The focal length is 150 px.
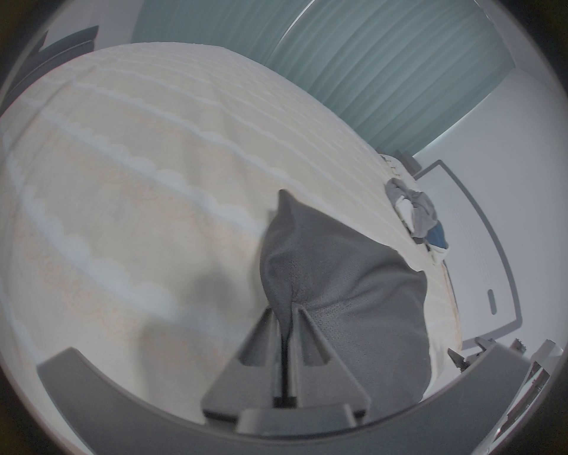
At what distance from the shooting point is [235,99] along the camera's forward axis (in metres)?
0.210

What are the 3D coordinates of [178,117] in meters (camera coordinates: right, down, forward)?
(-0.117, -0.123, 0.126)

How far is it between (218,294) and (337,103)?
1608 millimetres

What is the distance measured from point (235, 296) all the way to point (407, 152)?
2.090 m

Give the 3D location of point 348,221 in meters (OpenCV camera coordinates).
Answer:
(0.091, -0.009, 0.206)

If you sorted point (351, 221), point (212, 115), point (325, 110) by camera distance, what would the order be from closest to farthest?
point (212, 115) < point (351, 221) < point (325, 110)

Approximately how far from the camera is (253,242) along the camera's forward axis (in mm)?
112

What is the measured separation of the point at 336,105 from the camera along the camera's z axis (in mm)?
1105

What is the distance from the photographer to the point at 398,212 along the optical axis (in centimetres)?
42.2

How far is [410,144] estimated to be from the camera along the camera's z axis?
1249 millimetres

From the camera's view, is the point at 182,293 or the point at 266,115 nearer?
the point at 182,293

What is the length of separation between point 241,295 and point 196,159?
4.62 inches

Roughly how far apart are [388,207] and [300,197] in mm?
355

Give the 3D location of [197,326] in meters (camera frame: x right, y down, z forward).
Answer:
(-0.047, 0.053, 0.068)

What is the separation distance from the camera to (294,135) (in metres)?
0.249

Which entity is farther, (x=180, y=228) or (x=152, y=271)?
(x=180, y=228)

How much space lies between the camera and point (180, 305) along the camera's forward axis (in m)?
0.068

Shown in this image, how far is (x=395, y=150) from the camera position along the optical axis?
4.439 feet

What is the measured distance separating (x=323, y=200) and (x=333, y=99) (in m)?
1.448

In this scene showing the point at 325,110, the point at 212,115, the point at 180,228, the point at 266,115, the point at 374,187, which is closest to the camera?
the point at 180,228

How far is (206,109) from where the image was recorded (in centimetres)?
15.7

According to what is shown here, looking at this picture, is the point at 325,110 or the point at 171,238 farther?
the point at 325,110

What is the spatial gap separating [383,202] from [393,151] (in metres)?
1.586
